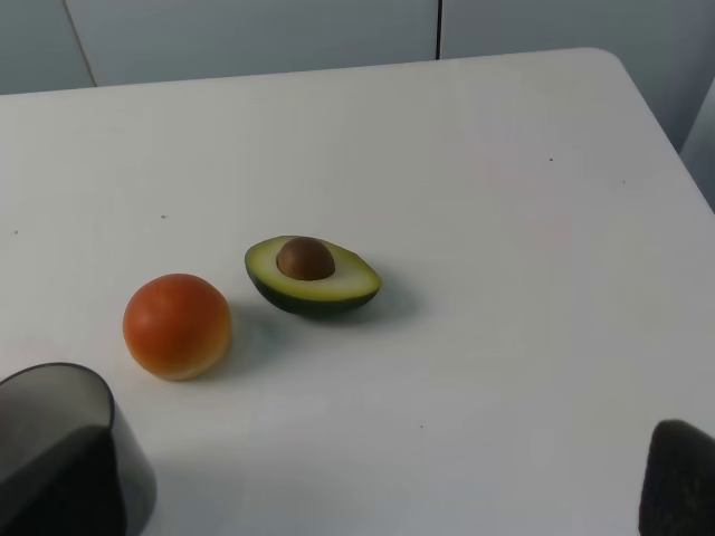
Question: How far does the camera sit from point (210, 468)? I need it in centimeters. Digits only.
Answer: 39.2

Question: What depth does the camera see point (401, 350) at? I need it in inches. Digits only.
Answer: 17.5

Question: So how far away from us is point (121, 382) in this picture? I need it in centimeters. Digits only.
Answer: 42.8

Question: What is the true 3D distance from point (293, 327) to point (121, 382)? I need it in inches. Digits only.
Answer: 4.4

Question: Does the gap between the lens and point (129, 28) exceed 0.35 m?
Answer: Yes.

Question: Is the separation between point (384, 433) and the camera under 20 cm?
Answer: No.

